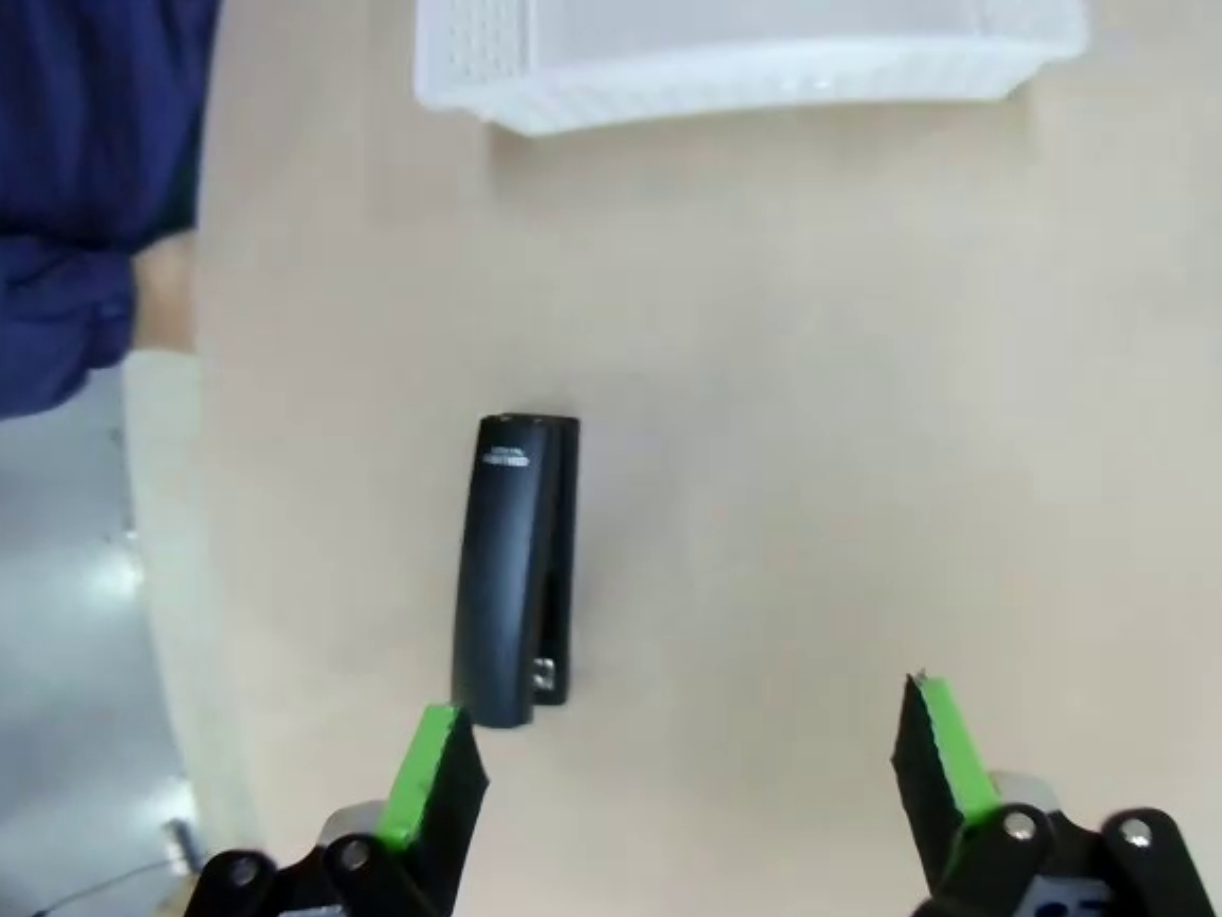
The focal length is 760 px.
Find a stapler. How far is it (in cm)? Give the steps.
Pixel: (517, 564)
Edges: (509, 728), (520, 415)
Apparent span = √((520 − 509)² + (728 − 415)²) = 313 px
Actual span ≈ 11.3 cm
Depth = focal length × actual span / apparent span = 760 × 11.3 / 313 = 27.4 cm
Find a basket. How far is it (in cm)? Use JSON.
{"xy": [585, 79], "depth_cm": 21.6}
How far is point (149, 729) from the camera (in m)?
1.439
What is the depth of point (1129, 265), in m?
0.248
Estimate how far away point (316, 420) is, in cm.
32.6
